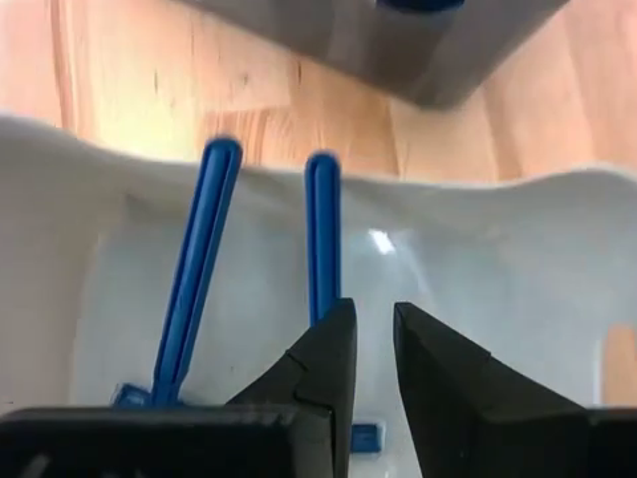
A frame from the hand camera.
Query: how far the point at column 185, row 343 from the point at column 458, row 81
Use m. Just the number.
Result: 0.141
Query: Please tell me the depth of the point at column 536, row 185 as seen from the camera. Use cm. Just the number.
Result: 12.2
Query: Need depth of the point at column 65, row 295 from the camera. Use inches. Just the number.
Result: 6.6
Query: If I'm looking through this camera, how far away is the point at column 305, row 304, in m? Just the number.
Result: 0.178
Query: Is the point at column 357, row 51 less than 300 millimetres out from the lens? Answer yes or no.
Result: Yes.
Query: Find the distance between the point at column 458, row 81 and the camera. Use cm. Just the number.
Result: 16.9
